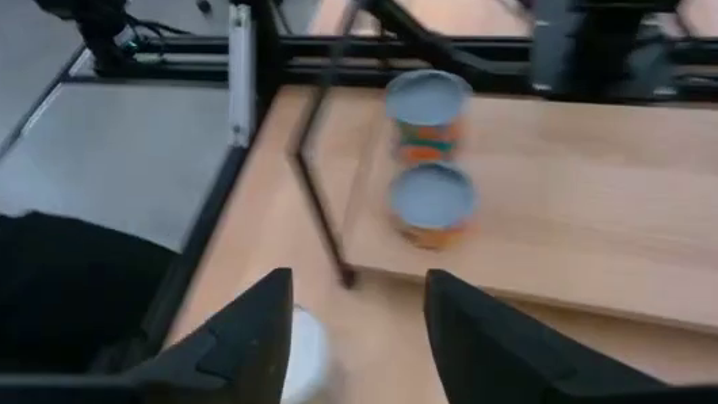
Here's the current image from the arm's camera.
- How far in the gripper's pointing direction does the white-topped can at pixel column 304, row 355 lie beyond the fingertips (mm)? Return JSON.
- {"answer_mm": 122}
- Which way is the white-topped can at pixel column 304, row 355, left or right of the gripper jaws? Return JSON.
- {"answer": "left"}
